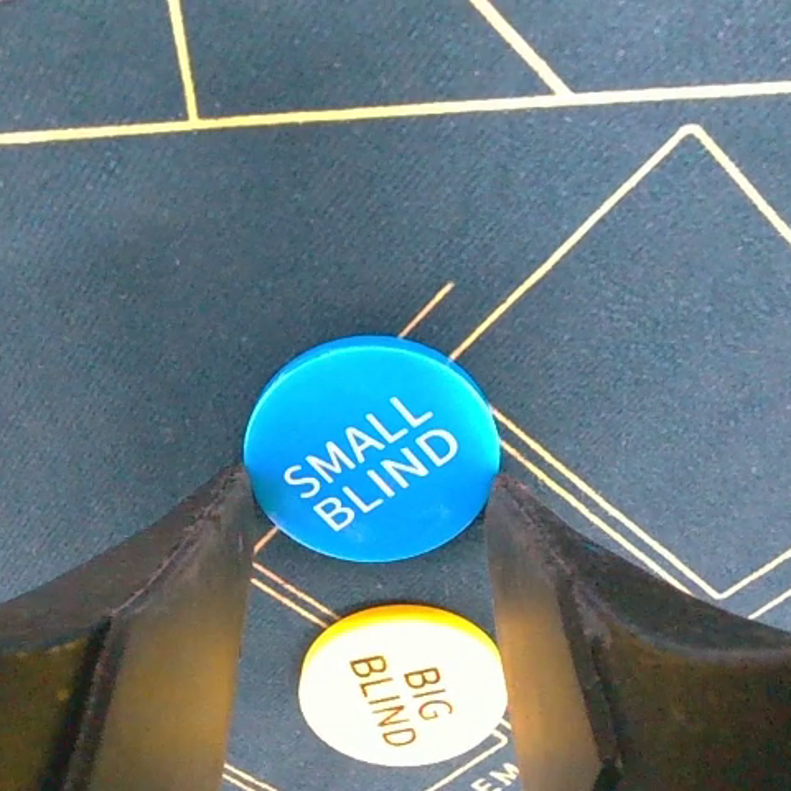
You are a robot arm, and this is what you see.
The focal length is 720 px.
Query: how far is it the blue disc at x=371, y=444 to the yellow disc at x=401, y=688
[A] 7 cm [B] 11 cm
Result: A
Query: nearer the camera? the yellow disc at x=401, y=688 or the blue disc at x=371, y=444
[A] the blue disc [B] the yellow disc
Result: A
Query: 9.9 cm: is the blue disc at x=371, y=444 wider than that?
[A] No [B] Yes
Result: A
